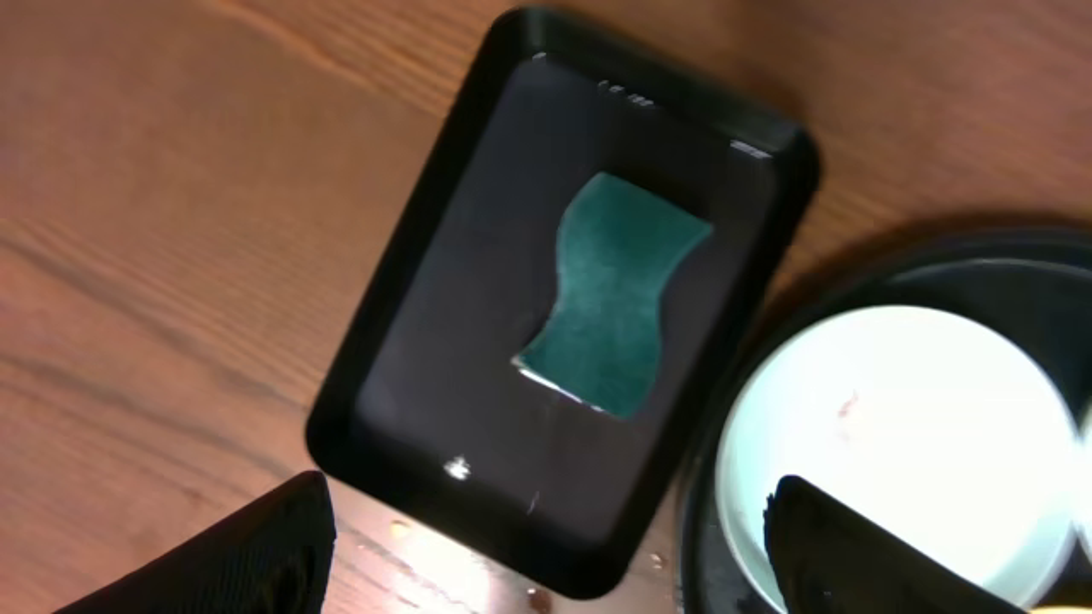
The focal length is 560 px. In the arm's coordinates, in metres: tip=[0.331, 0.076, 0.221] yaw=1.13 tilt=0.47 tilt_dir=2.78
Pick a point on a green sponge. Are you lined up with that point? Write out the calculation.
Green sponge: at (627, 236)
Where the gripper would land: (562, 375)
Gap right in the picture ≈ 0.033 m
Gap up in the picture ≈ 0.074 m
Picture right, in the arm's axes = (cos(yaw), sin(yaw)) = (cos(1.13), sin(1.13)) = (0.427, 0.904)
Picture up, in the arm's axes = (-sin(yaw), cos(yaw)) = (-0.904, 0.427)
Move = gap right * picture right + gap up * picture up = 0.033 * (0.427, 0.904) + 0.074 * (-0.904, 0.427) = (-0.053, 0.061) m
Goal = tip + move = (0.331, 0.076) + (-0.053, 0.061) = (0.278, 0.137) m
Distance to move = sqrt((-0.053)^2 + 0.061^2) = 0.081 m
Lined up (within 0.02 m)? 0.081 >= 0.02, so no
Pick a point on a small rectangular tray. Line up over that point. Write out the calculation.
Small rectangular tray: at (533, 476)
Where the gripper would land: (562, 375)
Gap right in the picture ≈ -0.017 m
Gap up in the picture ≈ -0.063 m
Picture right, in the arm's axes = (cos(yaw), sin(yaw)) = (cos(1.13), sin(1.13)) = (0.427, 0.904)
Picture up, in the arm's axes = (-sin(yaw), cos(yaw)) = (-0.904, 0.427)
Move = gap right * picture right + gap up * picture up = -0.017 * (0.427, 0.904) + (-0.063) * (-0.904, 0.427) = (0.050, -0.042) m
Goal = tip + move = (0.331, 0.076) + (0.050, -0.042) = (0.381, 0.034) m
Distance to move = sqrt(0.050^2 + (-0.042)^2) = 0.065 m
Lined up before the move (within 0.02 m)? 0.065 >= 0.02, so no
